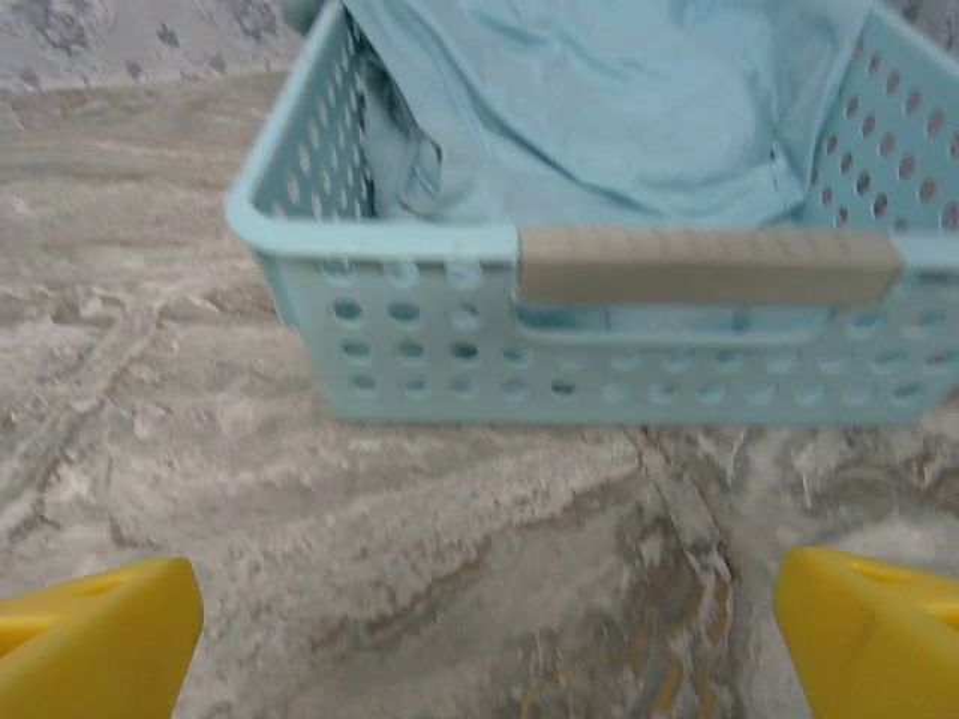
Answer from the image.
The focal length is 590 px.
<question>Give the two-axis move, ignoring depth, that centers the gripper on the grey-brown handle at (706, 268). (in m) Positive means left and down.</question>
<answer>(-0.045, -0.038)</answer>
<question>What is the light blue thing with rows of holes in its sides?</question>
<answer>It is a basket with a grey-brown handle.</answer>
<question>How far forward until the jaws are level with the grey-brown handle at (706, 268)? (in m)</question>
<answer>0.045</answer>
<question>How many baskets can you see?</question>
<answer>Just one.</answer>
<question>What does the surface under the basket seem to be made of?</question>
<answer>It looks like veined stone, or something patterned to look like it.</answer>
